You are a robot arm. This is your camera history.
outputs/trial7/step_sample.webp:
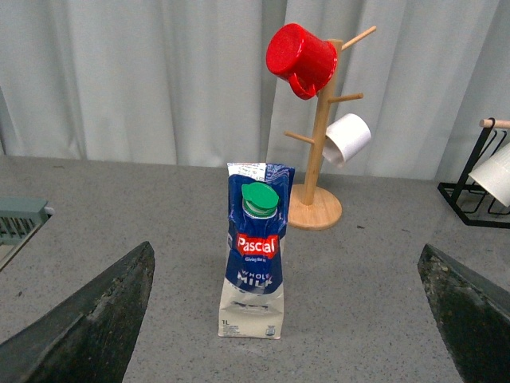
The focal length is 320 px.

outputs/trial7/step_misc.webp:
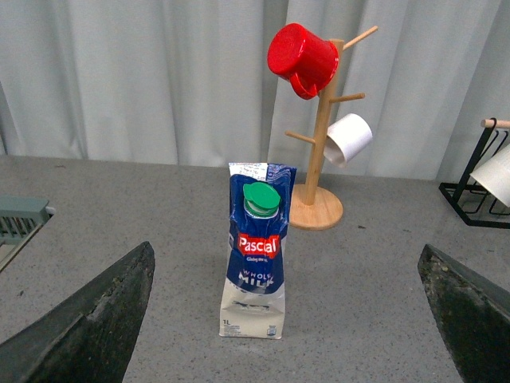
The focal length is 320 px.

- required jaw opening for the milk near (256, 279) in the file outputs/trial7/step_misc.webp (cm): 5
